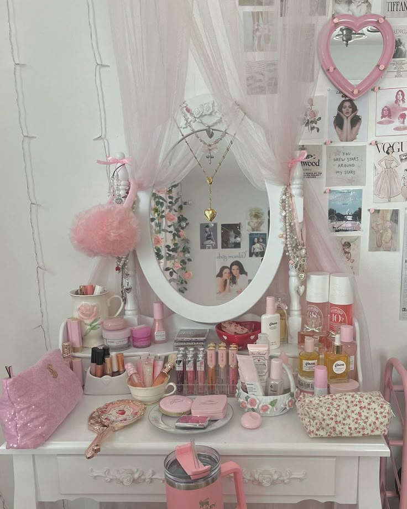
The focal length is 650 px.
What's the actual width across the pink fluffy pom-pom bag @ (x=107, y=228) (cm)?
15.9 cm.
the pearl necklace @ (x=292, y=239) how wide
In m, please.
0.042 m.
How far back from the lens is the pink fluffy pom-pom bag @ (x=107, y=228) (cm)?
151.7 cm.
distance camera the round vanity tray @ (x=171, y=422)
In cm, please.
139.2 cm.
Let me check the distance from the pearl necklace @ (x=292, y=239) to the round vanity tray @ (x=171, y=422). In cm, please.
50.9 cm.
